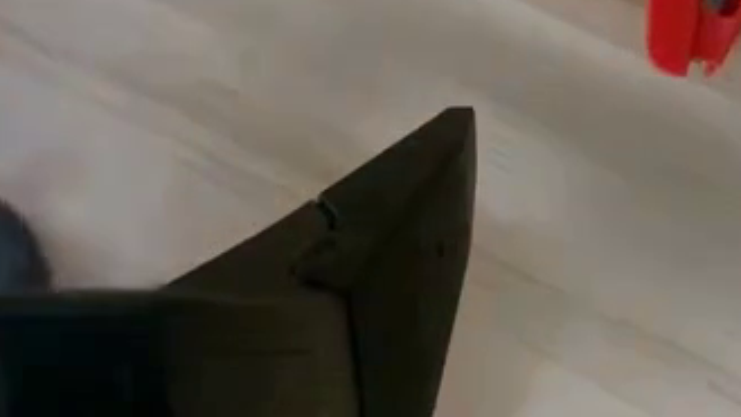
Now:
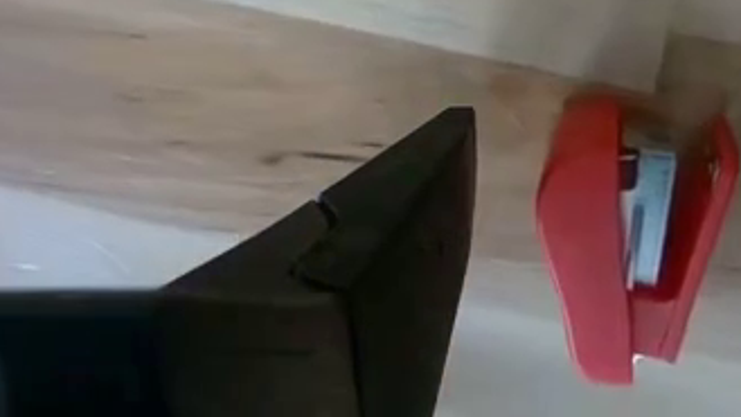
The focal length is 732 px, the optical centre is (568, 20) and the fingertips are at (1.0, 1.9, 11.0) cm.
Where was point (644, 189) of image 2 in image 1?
out of view
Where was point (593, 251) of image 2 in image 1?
out of view
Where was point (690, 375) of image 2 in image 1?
[721, 93]
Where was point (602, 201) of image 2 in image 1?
out of view
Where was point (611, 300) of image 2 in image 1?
[685, 13]
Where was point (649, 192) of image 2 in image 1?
out of view
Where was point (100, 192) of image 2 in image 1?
out of view
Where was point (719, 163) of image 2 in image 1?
out of view
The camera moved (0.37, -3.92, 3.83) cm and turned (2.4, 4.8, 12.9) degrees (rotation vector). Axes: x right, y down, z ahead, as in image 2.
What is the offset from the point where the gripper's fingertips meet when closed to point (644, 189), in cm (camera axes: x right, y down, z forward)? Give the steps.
Match in image 1: out of view, so can't triangulate
Depth by eye ≈ 9.9 cm
Right of the camera = (x − centre x) × depth ÷ focal length = (644 − 568) × 9.9 ÷ 732 = 1.0 cm
Down from the camera = (y − centre y) × depth ÷ focal length = (189 − 20) × 9.9 ÷ 732 = 2.3 cm
From the fingertips = (right, down, depth) − fingertips = (1.0, 2.3, 9.9) − (1.0, 1.9, 11.0) = (0.0, 0.4, -1.1) cm
Would the fingertips close on that exact spot? yes
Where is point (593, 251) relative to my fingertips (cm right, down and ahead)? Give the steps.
Match in image 1: out of view, so can't triangulate
Depth by eye ≈ 10.0 cm
Right of the camera = (x − centre x) × depth ÷ focal length = (593 − 568) × 10.0 ÷ 732 = 0.3 cm
Down from the camera = (y − centre y) × depth ÷ focal length = (251 − 20) × 10.0 ÷ 732 = 3.2 cm
From the fingertips = (right, down, depth) − fingertips = (0.3, 3.2, 10.0) − (1.0, 1.9, 11.0) = (-0.7, 1.3, -1.0) cm
Would the fingertips close on that exact spot? yes
